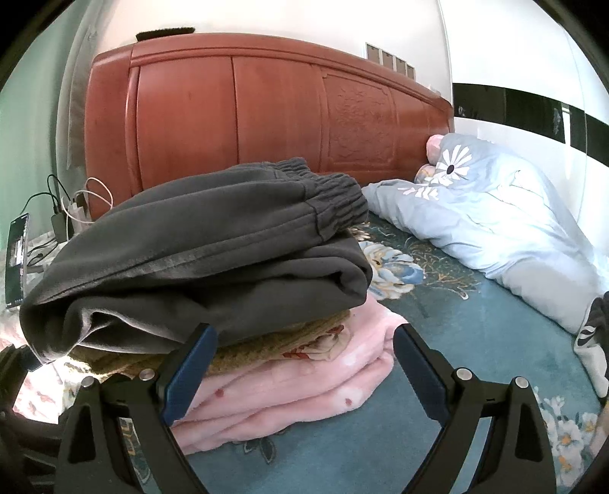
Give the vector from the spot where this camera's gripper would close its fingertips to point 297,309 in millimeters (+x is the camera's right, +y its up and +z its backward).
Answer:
(-5, 9, -3)

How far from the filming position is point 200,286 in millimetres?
124

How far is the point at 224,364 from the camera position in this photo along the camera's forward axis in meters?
0.140

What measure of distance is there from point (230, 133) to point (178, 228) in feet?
1.728

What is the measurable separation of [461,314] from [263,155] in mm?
588

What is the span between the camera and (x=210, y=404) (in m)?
0.136

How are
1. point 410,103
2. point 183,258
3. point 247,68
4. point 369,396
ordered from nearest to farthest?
1. point 183,258
2. point 369,396
3. point 247,68
4. point 410,103

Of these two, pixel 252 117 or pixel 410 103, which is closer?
pixel 252 117

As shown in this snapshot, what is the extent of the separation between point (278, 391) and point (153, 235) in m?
0.141

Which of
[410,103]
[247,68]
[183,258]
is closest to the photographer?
[183,258]

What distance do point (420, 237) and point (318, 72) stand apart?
60.4 centimetres

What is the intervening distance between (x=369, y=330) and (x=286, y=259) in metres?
0.109

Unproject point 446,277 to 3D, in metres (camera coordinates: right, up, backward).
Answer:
(0.281, -0.033, -0.396)

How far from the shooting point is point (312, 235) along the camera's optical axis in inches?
5.50

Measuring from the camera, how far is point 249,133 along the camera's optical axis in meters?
0.536

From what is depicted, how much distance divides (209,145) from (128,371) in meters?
0.545

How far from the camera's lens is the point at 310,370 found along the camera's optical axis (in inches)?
7.00

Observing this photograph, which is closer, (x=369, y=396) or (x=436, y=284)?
(x=369, y=396)

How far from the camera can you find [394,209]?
23.32 inches

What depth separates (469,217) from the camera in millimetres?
516

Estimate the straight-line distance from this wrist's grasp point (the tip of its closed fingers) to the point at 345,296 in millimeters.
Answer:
30

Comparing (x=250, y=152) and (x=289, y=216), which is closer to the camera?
(x=289, y=216)

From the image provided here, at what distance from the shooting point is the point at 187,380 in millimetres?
74

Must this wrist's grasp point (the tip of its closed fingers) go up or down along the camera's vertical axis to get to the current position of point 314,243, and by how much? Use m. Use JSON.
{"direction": "up", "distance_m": 0.047}

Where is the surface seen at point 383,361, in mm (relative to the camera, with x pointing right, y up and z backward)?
(74, -94, -194)

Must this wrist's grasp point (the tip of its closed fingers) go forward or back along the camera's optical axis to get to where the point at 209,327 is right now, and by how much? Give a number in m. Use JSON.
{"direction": "back", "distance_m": 0.029}

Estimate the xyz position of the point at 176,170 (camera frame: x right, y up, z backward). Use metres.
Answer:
(-0.312, 0.222, -0.480)
